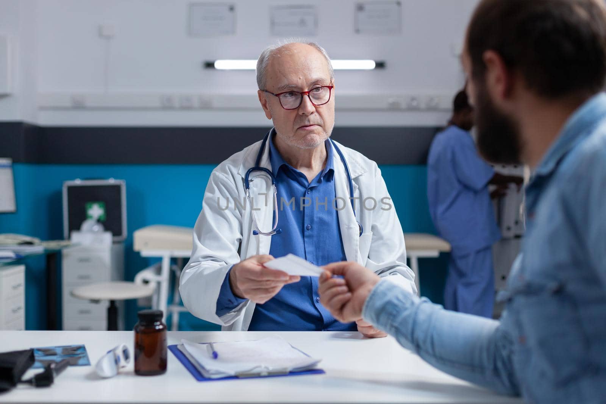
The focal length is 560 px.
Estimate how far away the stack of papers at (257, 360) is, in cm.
114.6
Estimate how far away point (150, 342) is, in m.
1.073
